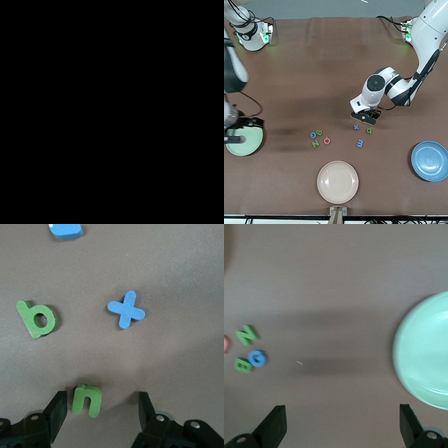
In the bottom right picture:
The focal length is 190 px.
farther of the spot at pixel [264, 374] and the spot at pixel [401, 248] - the spot at pixel [264, 374]
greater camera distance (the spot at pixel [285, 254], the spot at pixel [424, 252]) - the spot at pixel [285, 254]
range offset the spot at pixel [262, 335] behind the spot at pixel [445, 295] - 0.096 metres
